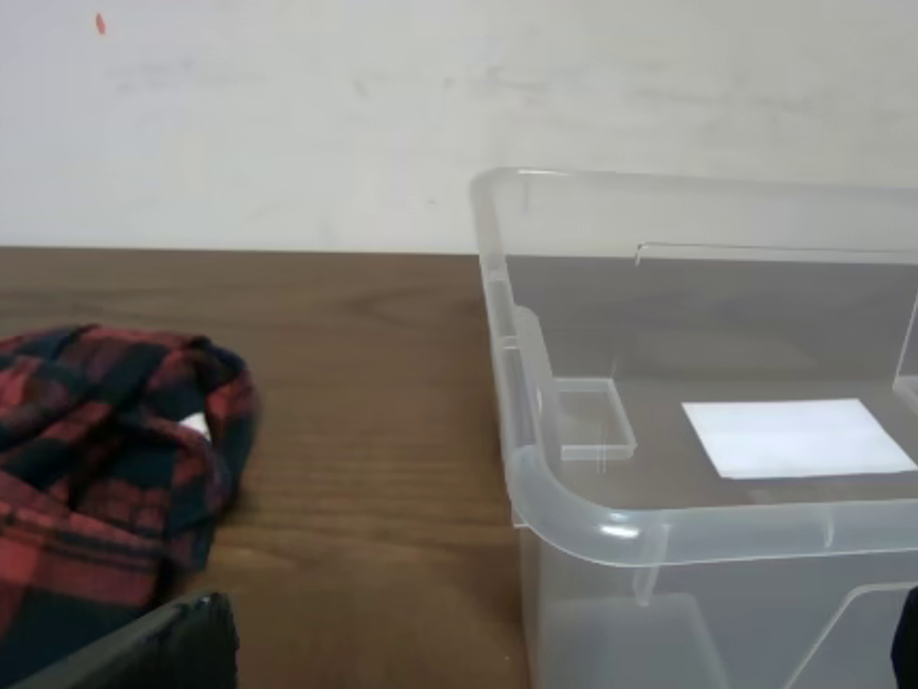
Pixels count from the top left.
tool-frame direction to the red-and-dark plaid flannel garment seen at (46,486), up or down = Down.
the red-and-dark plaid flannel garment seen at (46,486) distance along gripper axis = 159 millimeters.
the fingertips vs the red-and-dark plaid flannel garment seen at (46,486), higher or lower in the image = Lower.
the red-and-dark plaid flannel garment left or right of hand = Left.
